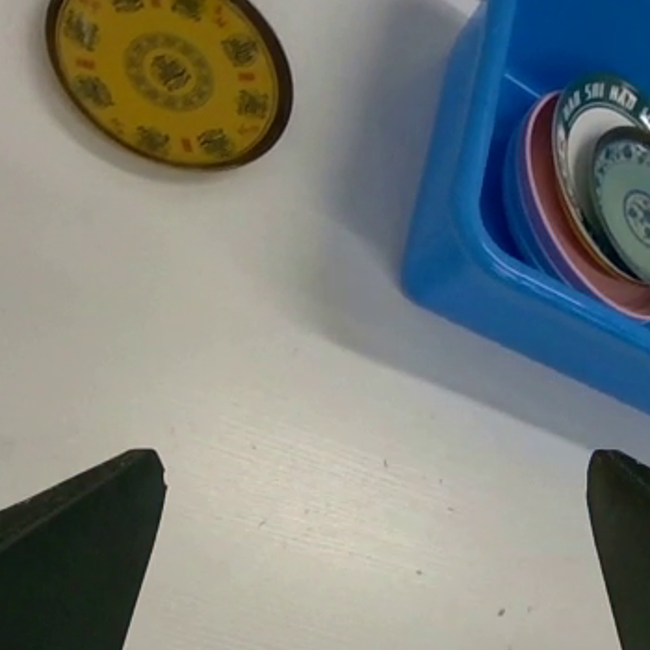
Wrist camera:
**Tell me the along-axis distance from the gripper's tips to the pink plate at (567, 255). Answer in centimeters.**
The remaining forward travel before the fingers are even with the pink plate at (567, 255) is 33.0 cm.

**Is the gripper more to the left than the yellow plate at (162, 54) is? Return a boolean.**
false

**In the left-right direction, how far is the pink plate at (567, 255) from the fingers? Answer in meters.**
The sideways correction needed to align the end effector with the pink plate at (567, 255) is 0.121 m right.

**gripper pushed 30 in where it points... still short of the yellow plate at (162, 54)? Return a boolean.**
false

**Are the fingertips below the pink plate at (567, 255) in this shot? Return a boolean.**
True.

